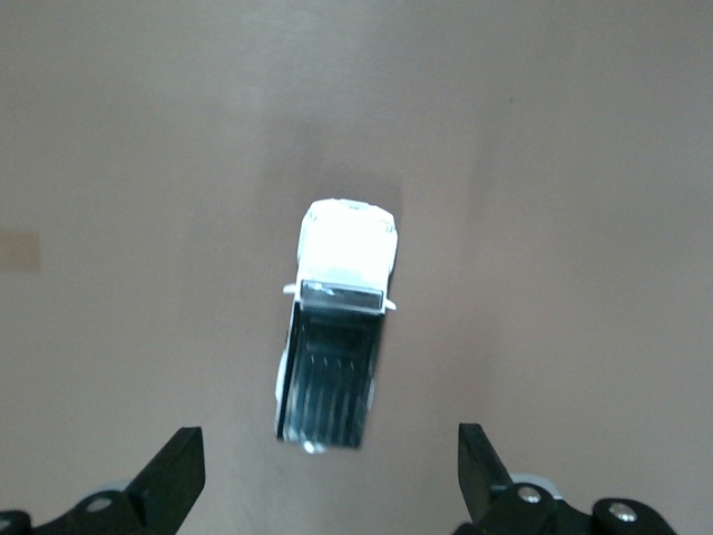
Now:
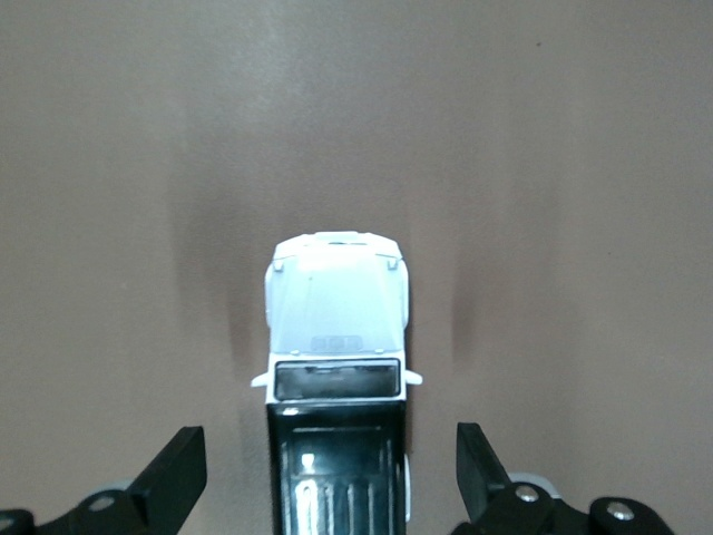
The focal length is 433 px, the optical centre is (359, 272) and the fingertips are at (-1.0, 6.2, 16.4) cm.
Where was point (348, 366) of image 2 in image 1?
[349, 289]
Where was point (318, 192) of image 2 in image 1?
[344, 172]
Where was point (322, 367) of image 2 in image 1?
[333, 287]
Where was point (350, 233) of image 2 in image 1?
[363, 203]
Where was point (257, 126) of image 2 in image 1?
[310, 119]
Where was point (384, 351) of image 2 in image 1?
[374, 285]
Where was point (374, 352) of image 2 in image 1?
[368, 284]
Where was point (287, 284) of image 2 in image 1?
[320, 228]
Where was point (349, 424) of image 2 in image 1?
[346, 321]
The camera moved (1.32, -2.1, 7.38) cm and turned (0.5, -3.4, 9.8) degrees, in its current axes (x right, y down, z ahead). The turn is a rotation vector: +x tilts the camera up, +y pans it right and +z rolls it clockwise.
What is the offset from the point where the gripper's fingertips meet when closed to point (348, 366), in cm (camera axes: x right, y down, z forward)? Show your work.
In image 1: (349, 289)
Lens distortion: small
With the camera's turn undone = (349, 289) rotated by (-0.5, 3.4, -9.8) degrees = (378, 292)
Shift in y = 292 − 366 = -74 px
Pixels from centre = 292 − 272 = 20 px
Depth = (focal length × move down − pixels from centre × move ahead) ÷ shift = (433 × (-2.1) − 20 × 7.38) ÷ (-74) = (-909.3 − 147.6) ÷ (-74) = -1056.9 ÷ (-74) = 14.3 cm
Right of the camera = (x − centre x) × depth ÷ focal length = (348 − 359) × 14.3 ÷ 433 = -0.4 cm
Down from the camera = (y − centre y) × depth ÷ focal length = (366 − 272) × 14.3 ÷ 433 = 3.1 cm
From the fingertips = (right, down, depth) − fingertips = (-0.4, 3.1, 14.3) − (-1.0, 6.2, 16.4) = (0.6, -3.1, -2.1) cm
Between the fingers? no
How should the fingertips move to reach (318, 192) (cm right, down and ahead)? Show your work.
In image 1: (344, 172)
Lens distortion: small
With the camera's turn undone = (344, 172) rotated by (-0.5, 3.4, -9.8) degrees = (353, 178)
Shift in x = 353 − 318 = 35 px
Pixels from centre = 353 − 359 = -6 px
Depth = (focal length × move right − pixels from centre × move ahead) ÷ shift = (433 × 1.32 − (-6) × 7.38) ÷ 35 = (571.56 − (-44.28)) ÷ 35 = 615.84 ÷ 35 = 17.6 cm
Right of the camera = (x − centre x) × depth ÷ focal length = (318 − 359) × 17.6 ÷ 433 = -1.7 cm
Down from the camera = (y − centre y) × depth ÷ focal length = (192 − 272) × 17.6 ÷ 433 = -3.3 cm
From the fingertips = (right, down, depth) − fingertips = (-1.7, -3.3, 17.6) − (-1.0, 6.2, 16.4) = (-0.7, -9.5, 1.2) cm
Between the fingers? no
